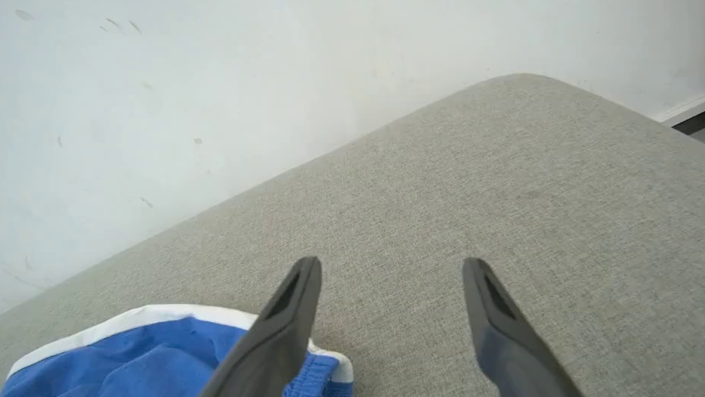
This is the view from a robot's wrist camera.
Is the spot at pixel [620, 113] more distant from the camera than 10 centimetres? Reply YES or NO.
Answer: YES
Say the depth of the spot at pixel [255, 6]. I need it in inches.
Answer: approx. 18.8 inches
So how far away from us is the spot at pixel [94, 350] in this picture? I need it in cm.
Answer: approx. 25.9 centimetres
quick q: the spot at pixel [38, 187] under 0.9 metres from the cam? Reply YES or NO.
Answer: YES
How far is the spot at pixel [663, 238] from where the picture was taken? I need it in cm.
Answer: approx. 19.9 centimetres
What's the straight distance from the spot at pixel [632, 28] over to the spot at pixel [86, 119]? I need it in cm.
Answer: approx. 81.1 centimetres
